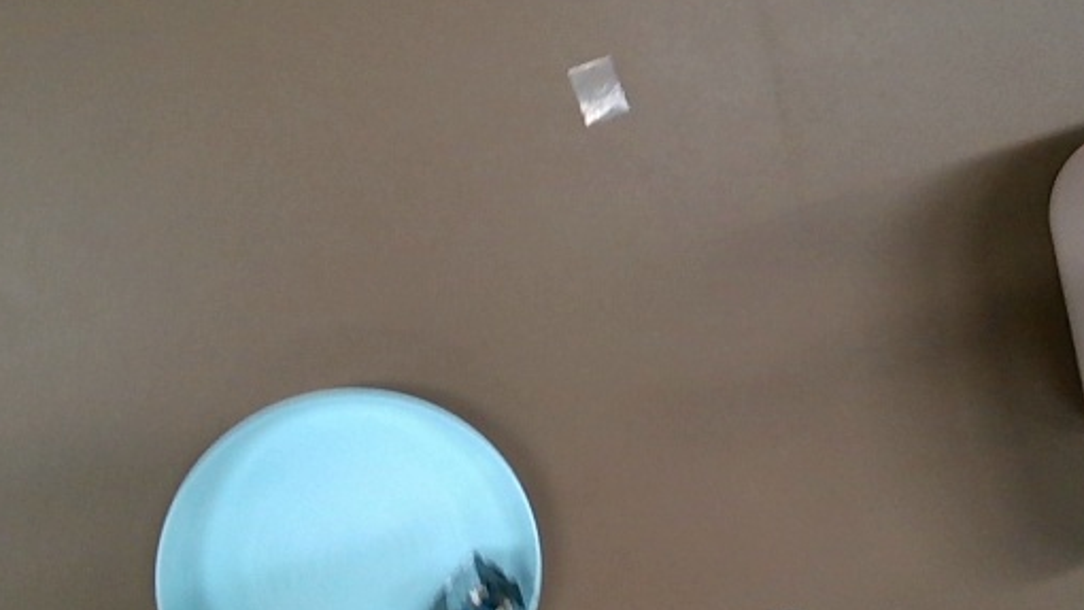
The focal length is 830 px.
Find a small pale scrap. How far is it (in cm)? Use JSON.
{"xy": [598, 90], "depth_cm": 42.5}
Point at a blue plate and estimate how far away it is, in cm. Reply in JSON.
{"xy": [307, 549], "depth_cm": 42.0}
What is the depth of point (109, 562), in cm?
40.6
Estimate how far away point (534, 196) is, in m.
0.424
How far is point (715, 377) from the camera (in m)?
0.448
